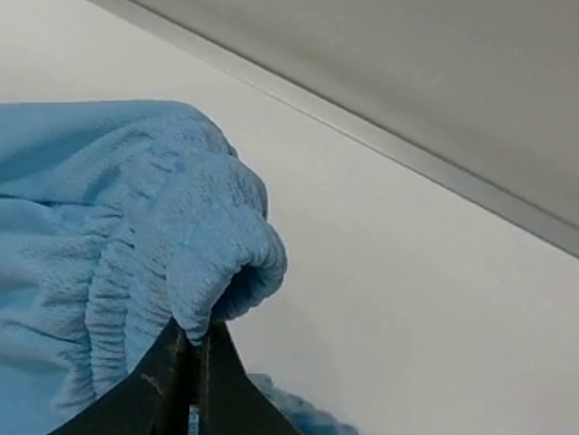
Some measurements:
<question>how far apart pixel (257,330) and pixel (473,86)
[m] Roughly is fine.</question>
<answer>0.23</answer>
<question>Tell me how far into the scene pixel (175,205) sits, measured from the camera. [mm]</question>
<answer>145</answer>
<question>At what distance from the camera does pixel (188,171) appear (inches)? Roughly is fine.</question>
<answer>6</answer>
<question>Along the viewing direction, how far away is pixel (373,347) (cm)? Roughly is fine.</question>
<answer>49</answer>
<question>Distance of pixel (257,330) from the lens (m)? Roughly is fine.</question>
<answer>0.49</answer>
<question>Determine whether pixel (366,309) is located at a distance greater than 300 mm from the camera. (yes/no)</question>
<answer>Yes</answer>
